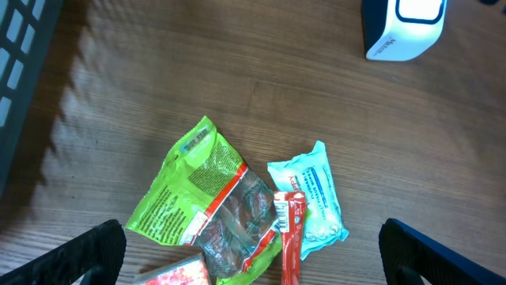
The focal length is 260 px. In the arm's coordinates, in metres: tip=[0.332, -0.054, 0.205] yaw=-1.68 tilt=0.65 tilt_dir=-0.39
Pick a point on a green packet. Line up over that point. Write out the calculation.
Green packet: at (206, 208)
Where the gripper would land: (217, 202)
Offset right in the picture ≈ -0.010 m
Offset up in the picture ≈ -0.006 m
Picture right, in the arm's axes = (cos(yaw), sin(yaw)) = (cos(-1.68), sin(-1.68)) = (-0.109, -0.994)
Picture up, in the arm's axes = (-sin(yaw), cos(yaw)) = (0.994, -0.109)
Move = offset right × picture right + offset up × picture up = -0.010 × (-0.109, -0.994) + (-0.006) × (0.994, -0.109) = (-0.005, 0.011) m
New position = tip + move = (0.332, -0.054) + (-0.005, 0.011) = (0.327, -0.043) m
Length of the move = √((-0.005)² + 0.011²) = 0.012 m
Lined up already (within 0.02 m)? 0.012 < 0.02, so yes
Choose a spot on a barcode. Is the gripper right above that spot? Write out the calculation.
Barcode: at (280, 204)
Where the gripper would land: (217, 202)
Offset right in the picture ≈ 0.069 m
Offset up in the picture ≈ -0.003 m
Picture right, in the arm's axes = (cos(yaw), sin(yaw)) = (cos(-1.68), sin(-1.68)) = (-0.109, -0.994)
Picture up, in the arm's axes = (-sin(yaw), cos(yaw)) = (0.994, -0.109)
Move = offset right × picture right + offset up × picture up = 0.069 × (-0.109, -0.994) + (-0.003) × (0.994, -0.109) = (-0.011, -0.068) m
New position = tip + move = (0.332, -0.054) + (-0.011, -0.068) = (0.321, -0.122) m
Length of the move = √((-0.011)² + (-0.068)²) = 0.069 m
Lined up (within 0.02 m)? 0.069 ≥ 0.02, so no
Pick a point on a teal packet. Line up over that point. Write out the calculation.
Teal packet: at (301, 174)
Where the gripper would land: (217, 202)
Offset right in the picture ≈ 0.099 m
Offset up in the picture ≈ 0.032 m
Picture right, in the arm's axes = (cos(yaw), sin(yaw)) = (cos(-1.68), sin(-1.68)) = (-0.109, -0.994)
Picture up, in the arm's axes = (-sin(yaw), cos(yaw)) = (0.994, -0.109)
Move = offset right × picture right + offset up × picture up = 0.099 × (-0.109, -0.994) + 0.032 × (0.994, -0.109) = (0.021, -0.102) m
New position = tip + move = (0.332, -0.054) + (0.021, -0.102) = (0.353, -0.156) m
Length of the move = √(0.021² + (-0.102)²) = 0.104 m
Lined up already (within 0.02 m)? 0.104 ≥ 0.02, so no
